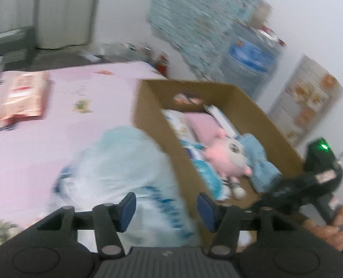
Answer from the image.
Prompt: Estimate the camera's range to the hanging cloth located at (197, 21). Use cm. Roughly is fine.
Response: 123 centimetres

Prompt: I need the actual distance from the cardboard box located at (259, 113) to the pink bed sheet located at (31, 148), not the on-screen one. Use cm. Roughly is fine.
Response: 55 centimetres

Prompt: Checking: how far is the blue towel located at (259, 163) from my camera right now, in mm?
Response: 399 millimetres

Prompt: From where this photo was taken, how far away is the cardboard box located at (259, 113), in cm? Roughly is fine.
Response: 44 centimetres

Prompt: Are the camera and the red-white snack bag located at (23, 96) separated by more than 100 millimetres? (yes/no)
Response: yes

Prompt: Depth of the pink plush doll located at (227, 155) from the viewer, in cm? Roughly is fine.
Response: 35 centimetres

